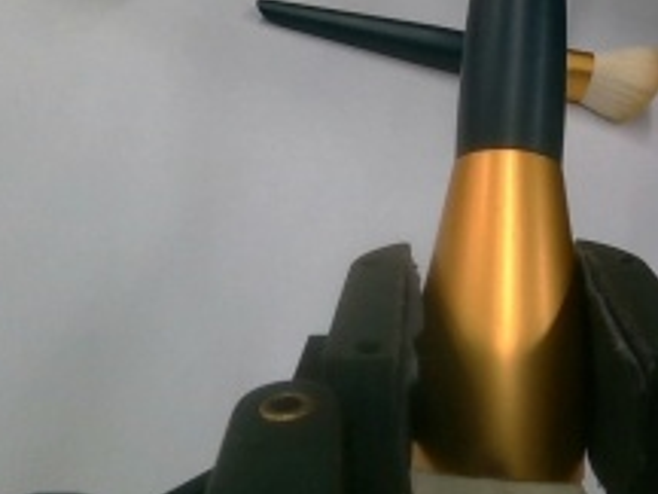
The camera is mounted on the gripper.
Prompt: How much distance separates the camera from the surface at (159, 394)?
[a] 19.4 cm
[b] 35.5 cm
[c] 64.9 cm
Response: [a]

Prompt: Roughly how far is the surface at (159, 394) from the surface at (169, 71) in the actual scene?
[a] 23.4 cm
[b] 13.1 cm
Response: [b]

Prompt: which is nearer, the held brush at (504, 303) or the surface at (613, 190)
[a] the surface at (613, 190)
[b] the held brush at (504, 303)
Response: [b]

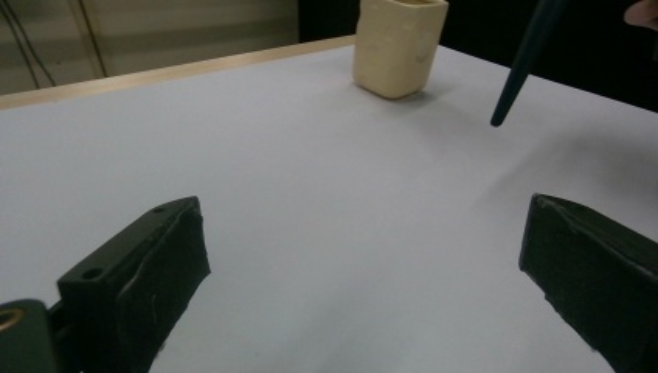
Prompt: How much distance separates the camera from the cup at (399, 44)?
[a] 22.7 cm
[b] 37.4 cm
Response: [b]

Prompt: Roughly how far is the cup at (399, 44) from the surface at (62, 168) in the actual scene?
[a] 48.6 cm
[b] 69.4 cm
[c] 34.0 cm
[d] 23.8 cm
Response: [c]

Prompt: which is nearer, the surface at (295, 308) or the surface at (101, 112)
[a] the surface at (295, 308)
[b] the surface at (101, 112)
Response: [a]

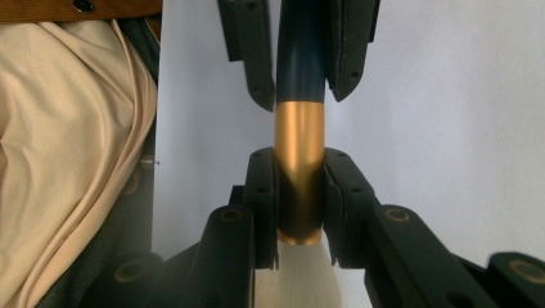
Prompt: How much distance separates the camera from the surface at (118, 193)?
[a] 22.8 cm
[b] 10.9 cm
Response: [a]

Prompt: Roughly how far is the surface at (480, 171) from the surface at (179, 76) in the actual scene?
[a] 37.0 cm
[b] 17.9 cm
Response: [b]

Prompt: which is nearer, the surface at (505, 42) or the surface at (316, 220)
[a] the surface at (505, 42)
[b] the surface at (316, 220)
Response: [b]

